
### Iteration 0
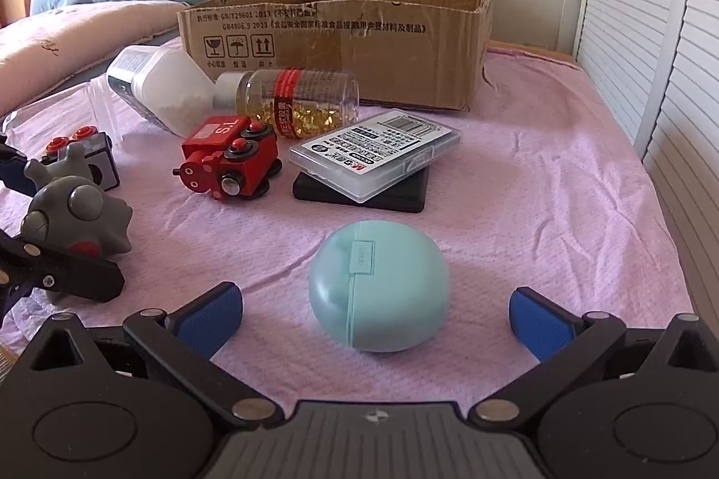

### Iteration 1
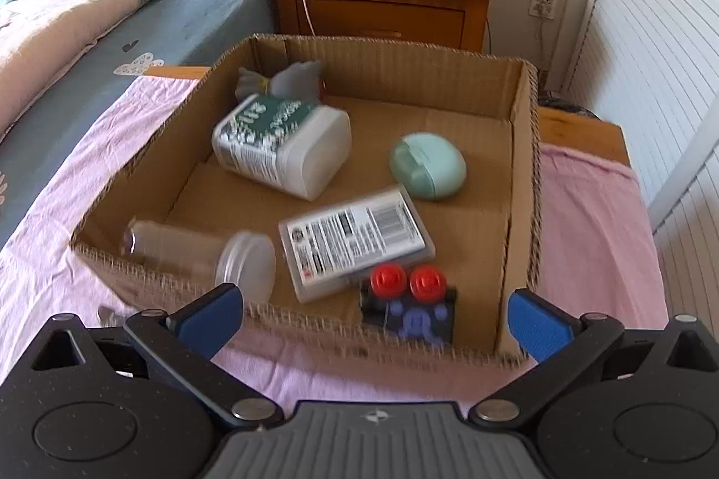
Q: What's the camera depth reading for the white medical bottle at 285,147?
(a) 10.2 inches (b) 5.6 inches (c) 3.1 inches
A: (a) 10.2 inches
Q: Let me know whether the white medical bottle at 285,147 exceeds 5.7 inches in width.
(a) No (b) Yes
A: (a) No
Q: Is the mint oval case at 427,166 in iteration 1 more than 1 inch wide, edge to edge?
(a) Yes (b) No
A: (a) Yes
